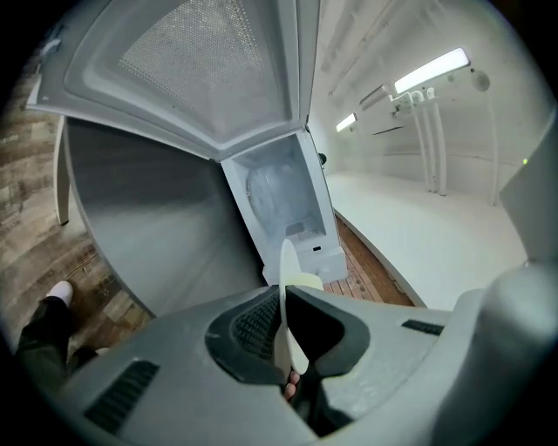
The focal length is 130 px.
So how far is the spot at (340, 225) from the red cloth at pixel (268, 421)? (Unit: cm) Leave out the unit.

Not in the image.

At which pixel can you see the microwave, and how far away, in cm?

(282, 205), 61.2 centimetres

